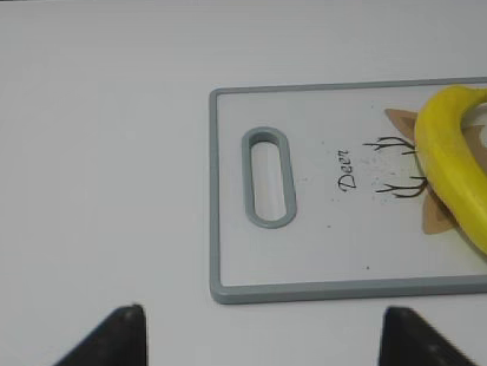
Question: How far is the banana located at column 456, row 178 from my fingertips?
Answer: That's about 0.34 meters.

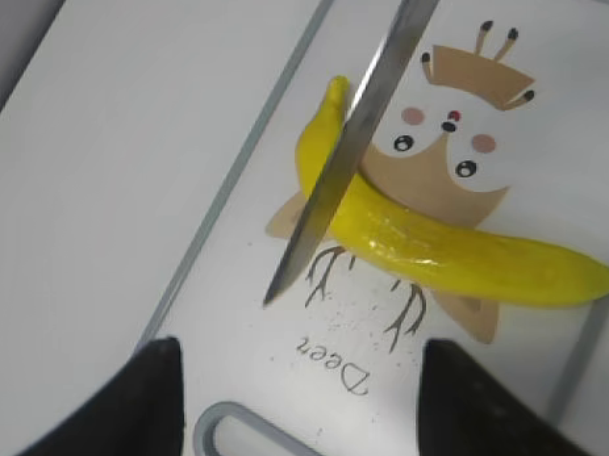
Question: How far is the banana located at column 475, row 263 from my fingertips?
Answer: That's about 0.22 meters.

